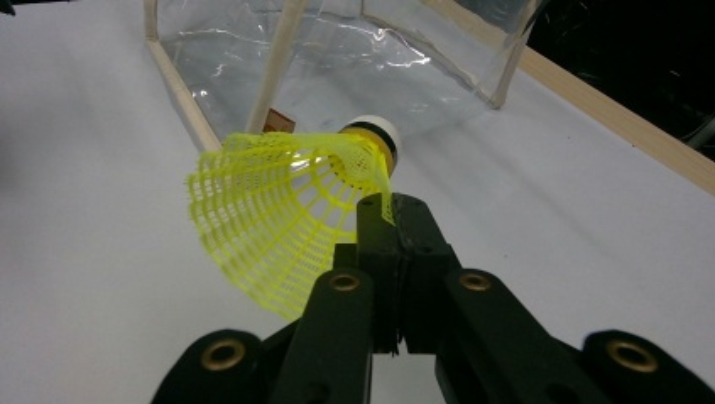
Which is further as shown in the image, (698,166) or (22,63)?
(698,166)

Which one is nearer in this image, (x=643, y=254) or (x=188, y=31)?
(x=643, y=254)

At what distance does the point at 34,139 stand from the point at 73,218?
80 millimetres

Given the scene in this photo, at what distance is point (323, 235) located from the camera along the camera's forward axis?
0.378 ft

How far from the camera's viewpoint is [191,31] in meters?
0.332

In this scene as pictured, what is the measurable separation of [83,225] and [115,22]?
0.239 meters

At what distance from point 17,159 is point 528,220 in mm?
330

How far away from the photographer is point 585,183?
278mm

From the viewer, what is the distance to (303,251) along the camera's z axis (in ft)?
0.354

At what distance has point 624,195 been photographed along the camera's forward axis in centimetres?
27.5

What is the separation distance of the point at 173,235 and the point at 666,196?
1.148ft

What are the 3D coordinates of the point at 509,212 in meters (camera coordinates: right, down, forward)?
(0.104, 0.007, 0.250)

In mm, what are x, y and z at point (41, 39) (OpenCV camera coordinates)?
(-268, -138, 311)

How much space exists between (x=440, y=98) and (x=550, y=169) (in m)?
0.110

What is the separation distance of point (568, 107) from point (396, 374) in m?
0.303

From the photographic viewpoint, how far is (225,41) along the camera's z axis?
0.333 meters

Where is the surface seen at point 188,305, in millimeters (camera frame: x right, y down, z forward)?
(-85, 52, 184)

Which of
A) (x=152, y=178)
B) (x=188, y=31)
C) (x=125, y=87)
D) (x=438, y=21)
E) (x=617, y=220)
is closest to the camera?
(x=152, y=178)

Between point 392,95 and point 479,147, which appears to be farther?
point 392,95

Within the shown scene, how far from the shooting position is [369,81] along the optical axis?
0.330 meters

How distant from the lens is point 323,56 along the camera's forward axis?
348 mm

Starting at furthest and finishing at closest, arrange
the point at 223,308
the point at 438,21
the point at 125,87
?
the point at 438,21 → the point at 125,87 → the point at 223,308

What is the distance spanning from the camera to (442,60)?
14.62 inches
